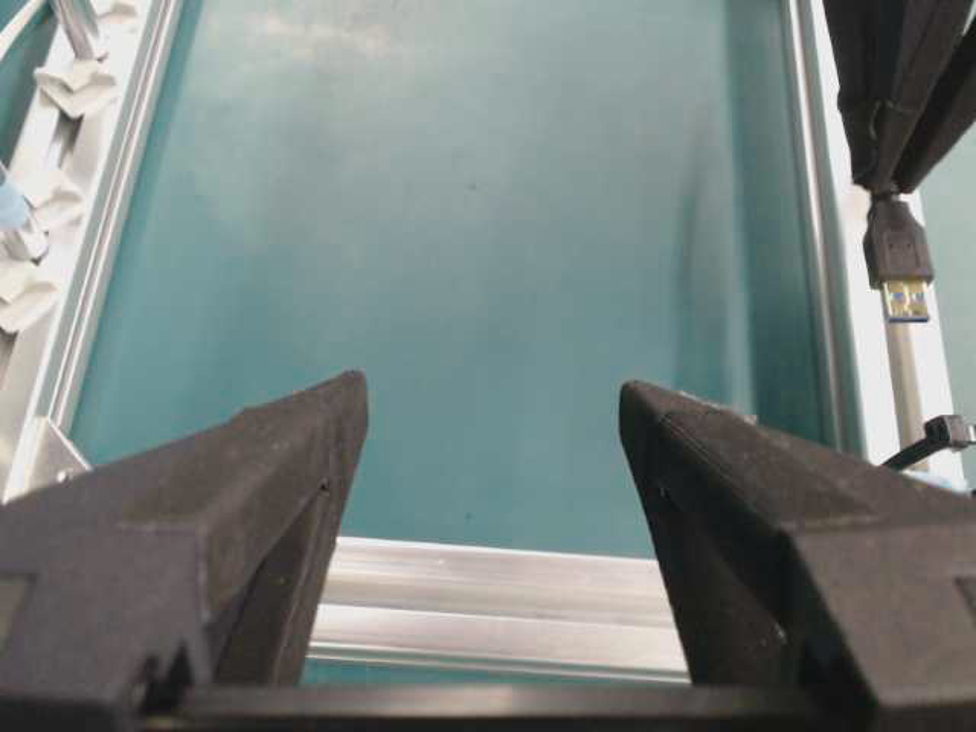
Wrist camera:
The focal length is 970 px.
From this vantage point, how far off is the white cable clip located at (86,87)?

315 mm

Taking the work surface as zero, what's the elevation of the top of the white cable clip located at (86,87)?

37 mm

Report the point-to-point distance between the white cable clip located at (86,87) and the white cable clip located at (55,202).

45 mm

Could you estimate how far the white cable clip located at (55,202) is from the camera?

296 mm

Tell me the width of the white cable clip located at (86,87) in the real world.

23 mm

